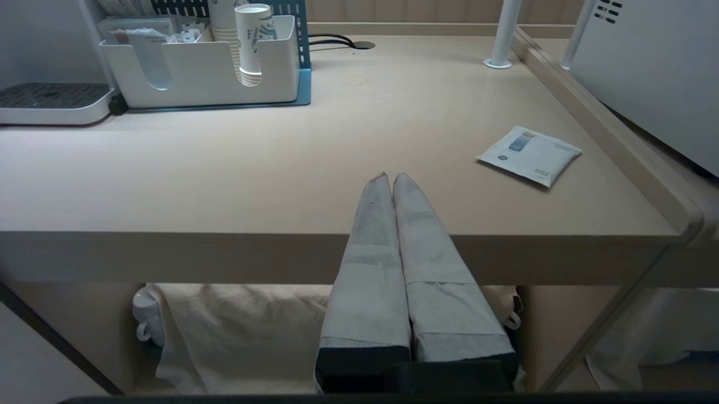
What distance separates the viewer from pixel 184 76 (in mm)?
559

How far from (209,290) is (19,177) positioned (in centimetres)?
34.3

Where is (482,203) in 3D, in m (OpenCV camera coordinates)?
(0.142, -0.005, 0.421)

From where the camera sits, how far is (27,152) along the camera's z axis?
19.91 inches

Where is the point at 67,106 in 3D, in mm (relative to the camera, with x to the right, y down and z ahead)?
(-436, -153, 551)

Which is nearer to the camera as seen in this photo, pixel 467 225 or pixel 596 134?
pixel 467 225

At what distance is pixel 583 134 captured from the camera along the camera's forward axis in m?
0.540

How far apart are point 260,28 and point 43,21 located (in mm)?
324

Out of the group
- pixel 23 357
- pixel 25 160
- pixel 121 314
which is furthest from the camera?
pixel 121 314

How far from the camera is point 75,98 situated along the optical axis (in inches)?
22.46

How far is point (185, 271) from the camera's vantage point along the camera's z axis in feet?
1.428

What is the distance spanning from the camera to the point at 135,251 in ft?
1.352

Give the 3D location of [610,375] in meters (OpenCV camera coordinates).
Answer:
(0.519, 0.343, 0.748)

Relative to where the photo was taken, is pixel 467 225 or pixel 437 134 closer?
pixel 467 225

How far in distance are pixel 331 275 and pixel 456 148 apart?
9.60 inches

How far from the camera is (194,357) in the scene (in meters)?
0.738

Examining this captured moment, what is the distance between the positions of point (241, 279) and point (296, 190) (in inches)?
5.01

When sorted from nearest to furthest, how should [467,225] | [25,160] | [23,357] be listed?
[467,225], [25,160], [23,357]

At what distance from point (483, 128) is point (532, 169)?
0.395ft

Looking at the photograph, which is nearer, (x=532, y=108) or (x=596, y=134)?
(x=596, y=134)

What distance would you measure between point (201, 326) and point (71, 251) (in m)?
0.351

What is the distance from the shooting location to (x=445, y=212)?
409mm

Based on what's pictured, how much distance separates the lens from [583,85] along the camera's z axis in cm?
63.0
